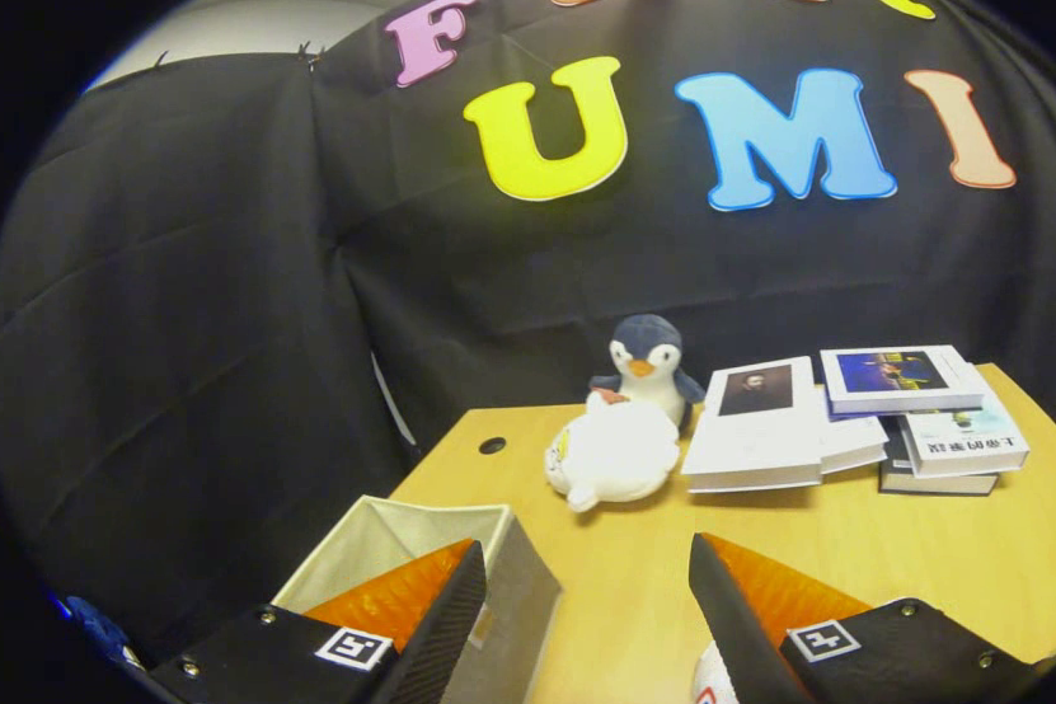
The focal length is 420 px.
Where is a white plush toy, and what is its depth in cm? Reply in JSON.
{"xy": [615, 450], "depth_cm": 51.1}
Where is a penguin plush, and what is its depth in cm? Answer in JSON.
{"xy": [643, 345], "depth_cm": 57.4}
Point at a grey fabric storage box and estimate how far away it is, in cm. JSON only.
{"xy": [384, 533], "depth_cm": 39.4}
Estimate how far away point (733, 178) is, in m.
0.611
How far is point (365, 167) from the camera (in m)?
0.799
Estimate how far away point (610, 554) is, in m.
0.461
